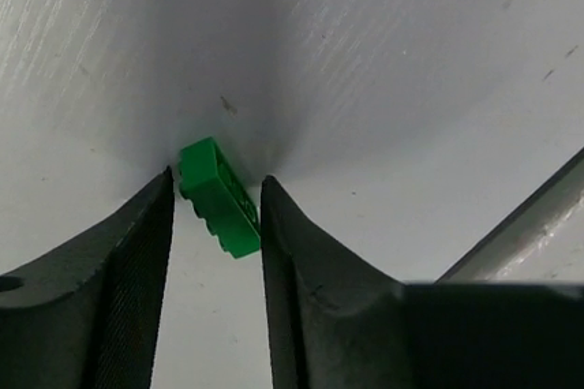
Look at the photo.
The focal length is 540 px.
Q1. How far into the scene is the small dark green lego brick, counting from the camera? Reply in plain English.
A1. About 0.138m from the camera.

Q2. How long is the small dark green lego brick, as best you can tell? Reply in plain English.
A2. Maybe 0.035m.

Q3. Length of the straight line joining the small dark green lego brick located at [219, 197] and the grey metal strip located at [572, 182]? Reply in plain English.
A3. Close to 0.119m.

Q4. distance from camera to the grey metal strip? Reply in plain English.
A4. The grey metal strip sits about 0.172m away.

